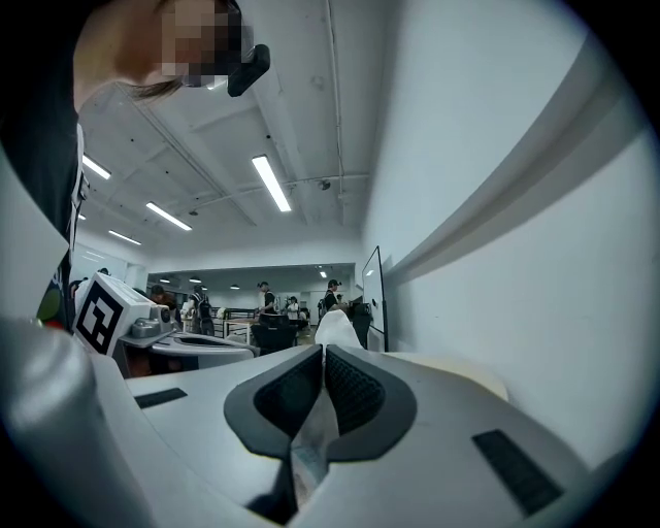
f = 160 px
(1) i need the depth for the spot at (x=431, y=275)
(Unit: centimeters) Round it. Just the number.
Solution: 106
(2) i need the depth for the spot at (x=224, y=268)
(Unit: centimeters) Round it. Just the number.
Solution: 370
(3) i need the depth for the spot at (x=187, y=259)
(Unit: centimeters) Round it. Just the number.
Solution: 377
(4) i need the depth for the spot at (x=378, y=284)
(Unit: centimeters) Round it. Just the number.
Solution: 158
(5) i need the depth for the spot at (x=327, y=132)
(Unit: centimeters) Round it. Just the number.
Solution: 170
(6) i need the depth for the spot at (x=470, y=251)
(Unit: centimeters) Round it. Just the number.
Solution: 65
